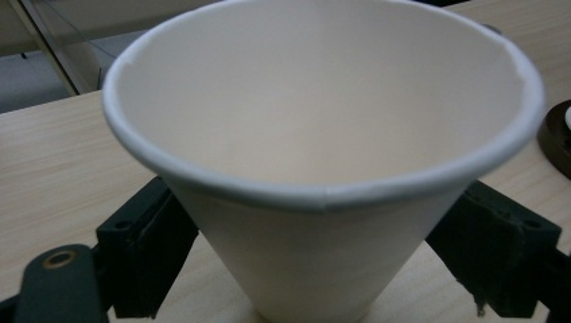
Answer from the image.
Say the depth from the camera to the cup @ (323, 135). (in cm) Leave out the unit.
11.4
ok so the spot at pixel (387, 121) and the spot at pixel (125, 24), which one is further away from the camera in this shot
spot at pixel (125, 24)
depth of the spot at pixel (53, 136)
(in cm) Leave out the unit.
22.8
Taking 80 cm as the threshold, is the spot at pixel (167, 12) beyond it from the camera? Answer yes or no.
yes
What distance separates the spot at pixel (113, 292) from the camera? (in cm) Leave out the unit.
6.7
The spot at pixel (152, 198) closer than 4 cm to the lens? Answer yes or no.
no
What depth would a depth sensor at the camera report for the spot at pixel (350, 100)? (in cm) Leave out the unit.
10.8
